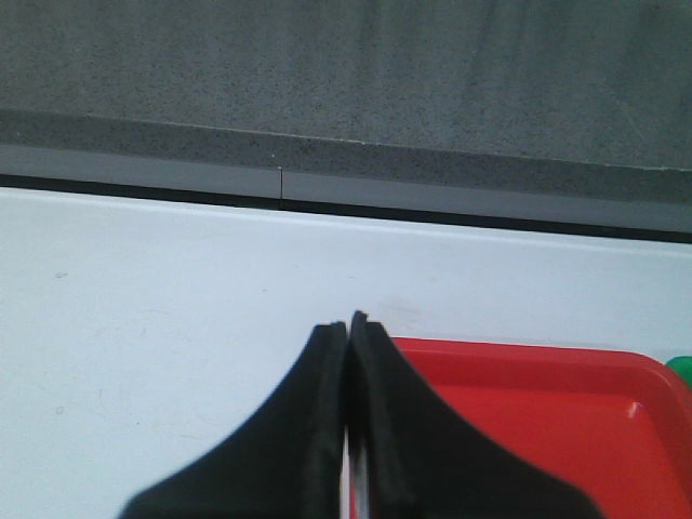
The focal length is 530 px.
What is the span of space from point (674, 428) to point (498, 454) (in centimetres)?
41.6

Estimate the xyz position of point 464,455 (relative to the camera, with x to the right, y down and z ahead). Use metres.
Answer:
(0.015, 0.029, 0.069)

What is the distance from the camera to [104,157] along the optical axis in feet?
1.762

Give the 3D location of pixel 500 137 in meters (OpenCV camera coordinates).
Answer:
(0.156, -0.100, 0.542)

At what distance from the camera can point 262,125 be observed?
520 millimetres

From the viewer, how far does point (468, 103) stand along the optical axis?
59.3cm

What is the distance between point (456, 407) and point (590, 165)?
0.276m

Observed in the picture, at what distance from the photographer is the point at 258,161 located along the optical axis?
0.531 meters

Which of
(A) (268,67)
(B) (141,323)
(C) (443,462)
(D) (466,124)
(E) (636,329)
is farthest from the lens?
(A) (268,67)

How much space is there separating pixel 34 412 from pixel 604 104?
0.637 meters

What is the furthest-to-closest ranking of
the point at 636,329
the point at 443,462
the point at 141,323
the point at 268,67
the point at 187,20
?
1. the point at 187,20
2. the point at 268,67
3. the point at 636,329
4. the point at 141,323
5. the point at 443,462

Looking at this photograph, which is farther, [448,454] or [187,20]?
[187,20]

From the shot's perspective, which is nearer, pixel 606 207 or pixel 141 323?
pixel 141 323

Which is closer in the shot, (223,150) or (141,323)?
(141,323)

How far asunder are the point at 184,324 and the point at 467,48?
50.9 centimetres

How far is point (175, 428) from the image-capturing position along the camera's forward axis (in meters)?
0.384

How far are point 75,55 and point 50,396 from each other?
38.6 centimetres

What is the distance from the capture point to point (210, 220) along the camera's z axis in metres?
0.554

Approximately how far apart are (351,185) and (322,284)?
118mm

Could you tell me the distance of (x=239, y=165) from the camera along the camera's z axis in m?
0.552

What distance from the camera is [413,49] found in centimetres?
69.2

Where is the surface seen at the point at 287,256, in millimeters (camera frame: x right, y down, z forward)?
(-59, 21, 524)

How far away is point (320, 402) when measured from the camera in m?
0.085
